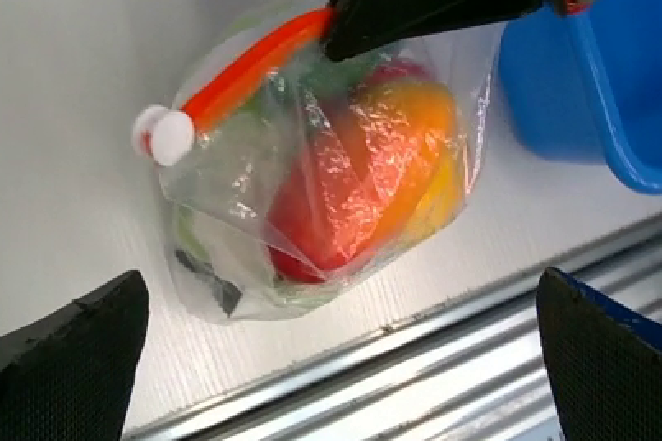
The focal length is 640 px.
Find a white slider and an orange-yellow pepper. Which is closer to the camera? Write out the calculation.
White slider: pixel (165, 135), depth ≈ 19.3 cm
Orange-yellow pepper: pixel (419, 127), depth ≈ 26.6 cm
Compare the depths: 19.3 < 26.6
Closer to the camera: white slider
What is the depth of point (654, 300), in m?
0.541
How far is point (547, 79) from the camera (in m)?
0.425
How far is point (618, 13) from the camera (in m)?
0.543
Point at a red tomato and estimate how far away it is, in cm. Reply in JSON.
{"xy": [331, 194], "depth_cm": 25.6}
